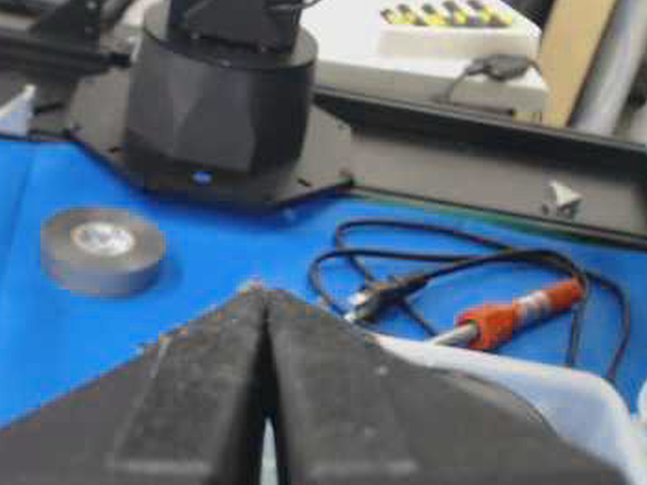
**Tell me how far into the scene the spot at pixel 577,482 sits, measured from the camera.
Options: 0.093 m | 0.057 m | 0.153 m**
0.093 m

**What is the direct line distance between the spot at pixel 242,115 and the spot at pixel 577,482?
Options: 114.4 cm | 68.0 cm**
68.0 cm

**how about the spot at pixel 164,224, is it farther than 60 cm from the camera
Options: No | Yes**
Yes

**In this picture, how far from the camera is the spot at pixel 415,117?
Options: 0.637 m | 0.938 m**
0.938 m

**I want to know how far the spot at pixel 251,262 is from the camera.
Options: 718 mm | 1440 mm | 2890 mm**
718 mm

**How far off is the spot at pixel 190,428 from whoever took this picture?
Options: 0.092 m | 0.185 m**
0.092 m

